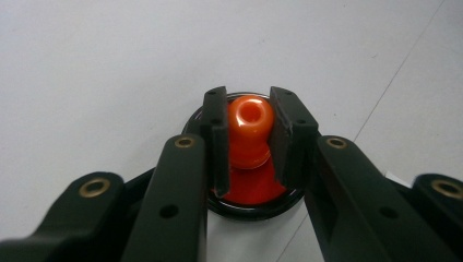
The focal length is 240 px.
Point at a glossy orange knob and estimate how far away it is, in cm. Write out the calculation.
Location: (249, 109)
Edge pixels: (250, 95), (250, 168)
Apparent size = 168 - 95 = 73 px
Real size ≈ 3.2 cm
Depth = focal length · real size / apparent size = 240 · 3.2 / 73 = 10.5 cm
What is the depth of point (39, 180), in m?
0.117
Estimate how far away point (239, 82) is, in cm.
15.0
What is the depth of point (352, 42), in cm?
17.0
